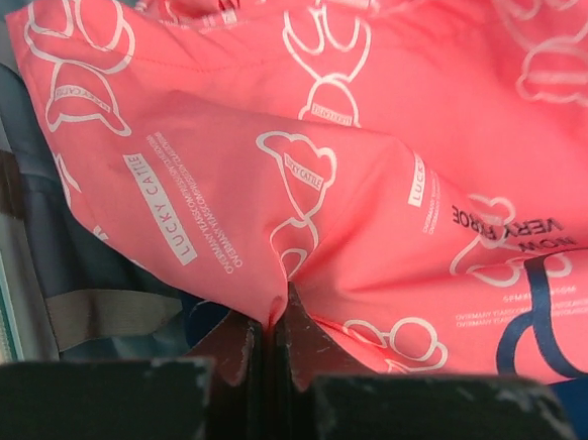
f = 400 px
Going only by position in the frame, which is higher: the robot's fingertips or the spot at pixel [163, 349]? the robot's fingertips
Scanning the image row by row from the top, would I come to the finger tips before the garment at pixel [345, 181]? no
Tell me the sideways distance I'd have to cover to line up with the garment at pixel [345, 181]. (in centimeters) 2.5 cm to the right
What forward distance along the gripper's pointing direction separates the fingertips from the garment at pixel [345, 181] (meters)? 0.024 m
